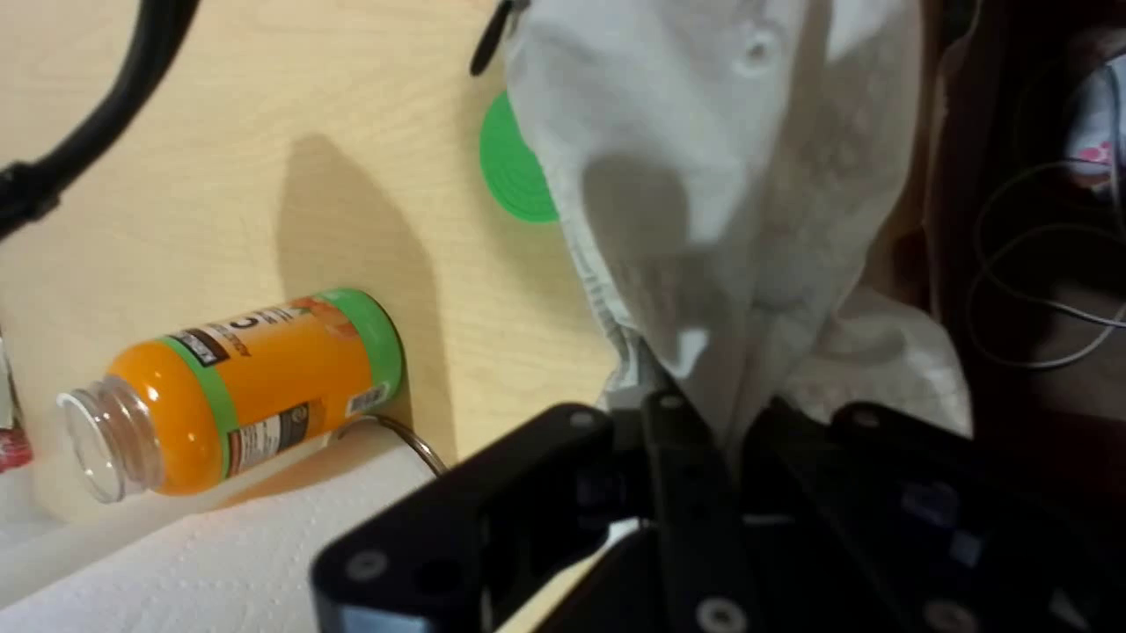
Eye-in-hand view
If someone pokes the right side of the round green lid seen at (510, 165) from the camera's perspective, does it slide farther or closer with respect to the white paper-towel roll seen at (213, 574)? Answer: closer
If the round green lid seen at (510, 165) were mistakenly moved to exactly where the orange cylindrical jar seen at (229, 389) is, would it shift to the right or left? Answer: left
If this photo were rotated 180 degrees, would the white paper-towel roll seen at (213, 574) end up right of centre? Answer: yes
